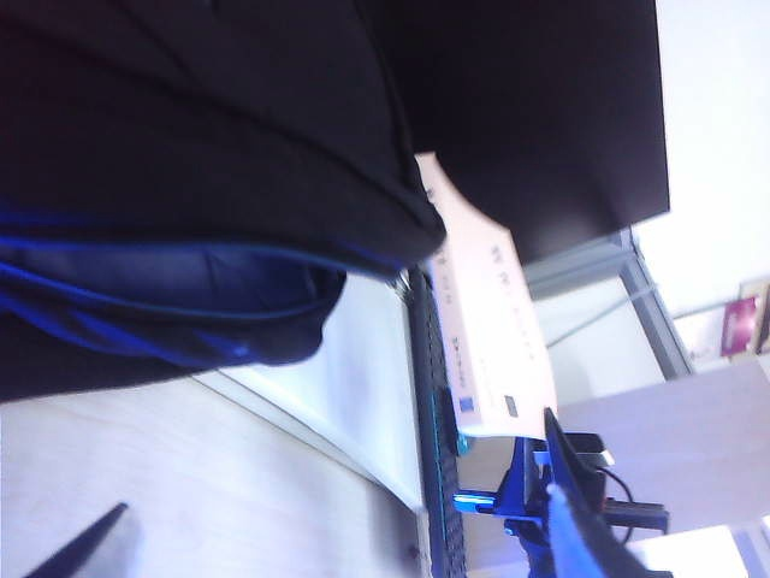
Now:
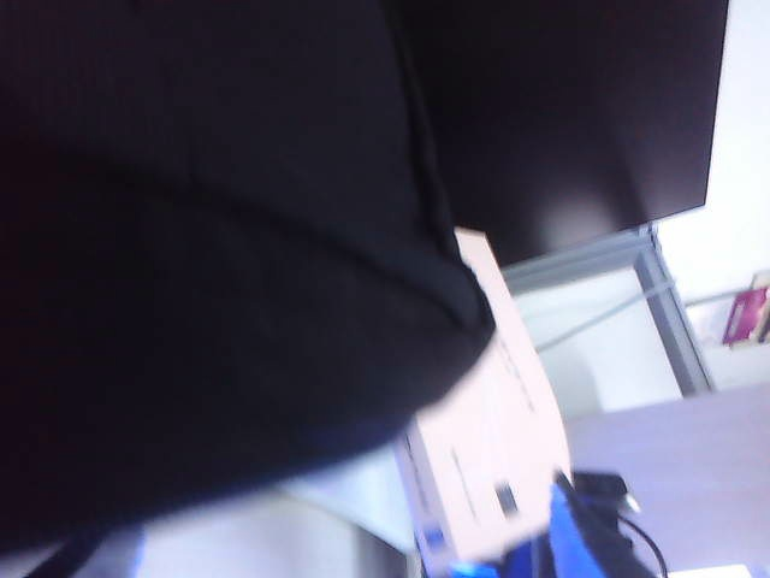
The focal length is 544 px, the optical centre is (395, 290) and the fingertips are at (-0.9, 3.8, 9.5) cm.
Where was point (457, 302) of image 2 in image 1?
[418, 213]
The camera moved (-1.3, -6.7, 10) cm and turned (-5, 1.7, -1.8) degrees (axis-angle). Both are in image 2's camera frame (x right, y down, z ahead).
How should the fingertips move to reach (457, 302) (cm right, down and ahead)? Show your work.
Same point in image 1: (418, 213)
Lens distortion: small
Without the rotation = (418, 213) rotated by (5, -1.7, 1.8) degrees = (405, 164)
Disparity in y = 164 - 302 = -138 px
Pixels from centre = 164 - 290 = -126 px
Depth = (focal length × move down - pixels from centre × move ahead) / disparity = (544 × (-6.7) - (-126) × 10) / (-138) = (-3644.8 - (-1260)) / (-138) = -2384.8 / (-138) = 17.3 cm
Right of the camera = (x - centre x) × depth / focal length = (457 - 395) × 17.3 / 544 = 2.0 cm
Down from the camera = (y - centre y) × depth / focal length = (302 - 290) × 17.3 / 544 = 0.4 cm
From the fingertips = (right, down, depth) - fingertips = (2.0, 0.4, 17.3) - (-0.9, 3.8, 9.5) = (2.9, -3.4, 7.8) cm
Between the fingers? no
